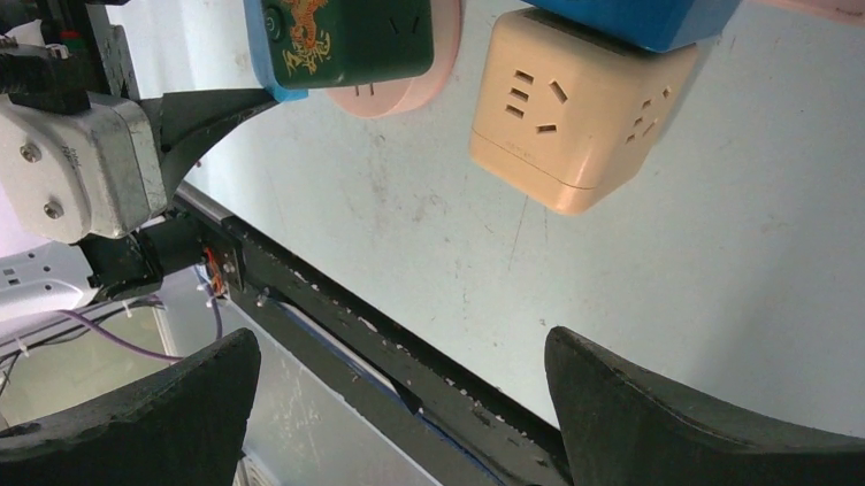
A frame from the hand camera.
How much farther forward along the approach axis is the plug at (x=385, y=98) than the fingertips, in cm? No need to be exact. Approx. 17 centimetres.
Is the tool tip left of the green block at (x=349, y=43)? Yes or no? No
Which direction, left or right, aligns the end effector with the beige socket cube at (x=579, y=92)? Looks like right.
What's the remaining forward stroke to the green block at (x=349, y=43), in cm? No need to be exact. Approx. 12 centimetres.
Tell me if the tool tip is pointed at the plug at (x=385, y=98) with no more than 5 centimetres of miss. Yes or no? Yes
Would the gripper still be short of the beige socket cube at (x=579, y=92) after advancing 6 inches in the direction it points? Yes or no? No
